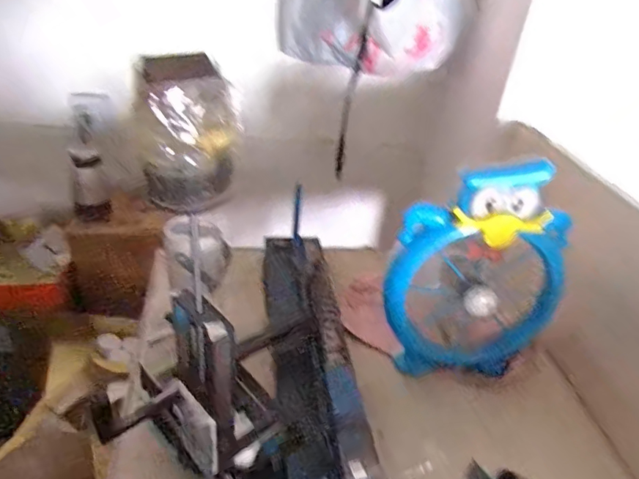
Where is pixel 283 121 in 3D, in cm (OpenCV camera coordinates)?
(-9.3, -30.3, 130.2)

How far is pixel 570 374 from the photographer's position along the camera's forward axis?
812mm

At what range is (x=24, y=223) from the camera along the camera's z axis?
125.5 cm

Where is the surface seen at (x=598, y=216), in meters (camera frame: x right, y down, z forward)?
(0.419, -0.035, 0.796)

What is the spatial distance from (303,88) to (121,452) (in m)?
0.89

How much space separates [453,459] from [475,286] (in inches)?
9.59

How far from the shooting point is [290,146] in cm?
135.3

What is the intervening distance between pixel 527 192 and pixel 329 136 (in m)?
0.76

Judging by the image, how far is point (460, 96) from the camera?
4.247 ft

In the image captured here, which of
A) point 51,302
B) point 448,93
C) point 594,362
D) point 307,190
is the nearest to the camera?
point 594,362

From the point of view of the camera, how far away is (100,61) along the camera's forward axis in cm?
97.7

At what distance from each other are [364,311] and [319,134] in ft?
2.02

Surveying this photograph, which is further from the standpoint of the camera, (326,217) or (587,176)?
(326,217)

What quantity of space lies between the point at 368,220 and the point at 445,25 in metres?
0.62

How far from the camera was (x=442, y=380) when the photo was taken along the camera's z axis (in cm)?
73.3

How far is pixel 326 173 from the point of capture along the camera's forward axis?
4.591 feet

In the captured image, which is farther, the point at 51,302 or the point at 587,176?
the point at 51,302

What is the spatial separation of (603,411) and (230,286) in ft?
1.99

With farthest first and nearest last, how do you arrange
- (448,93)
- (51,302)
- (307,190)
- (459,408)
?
(307,190), (448,93), (51,302), (459,408)

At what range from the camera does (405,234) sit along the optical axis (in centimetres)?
65.3

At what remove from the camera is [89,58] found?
0.99 m

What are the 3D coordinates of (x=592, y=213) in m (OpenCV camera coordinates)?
(0.412, -0.039, 0.799)

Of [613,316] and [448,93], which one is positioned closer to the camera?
[613,316]
